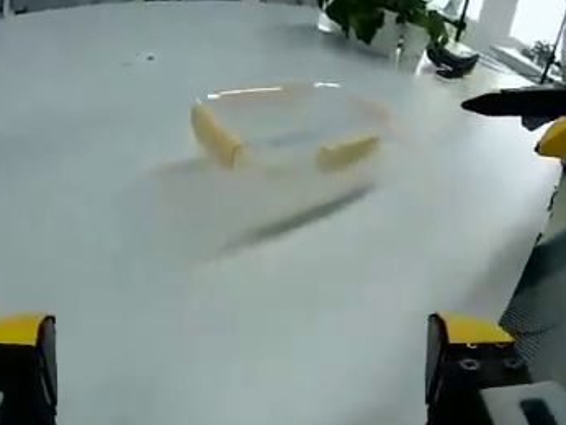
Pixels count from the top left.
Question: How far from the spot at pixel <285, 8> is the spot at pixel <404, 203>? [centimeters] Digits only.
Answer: 112.6

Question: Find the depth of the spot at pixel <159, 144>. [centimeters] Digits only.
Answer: 32.7

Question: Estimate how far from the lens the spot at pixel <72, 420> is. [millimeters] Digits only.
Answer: 131

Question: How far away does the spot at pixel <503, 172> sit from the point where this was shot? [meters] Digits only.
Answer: 0.446

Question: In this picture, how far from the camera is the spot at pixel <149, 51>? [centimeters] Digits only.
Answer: 53.5

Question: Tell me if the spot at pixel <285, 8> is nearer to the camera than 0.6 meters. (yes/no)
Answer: no

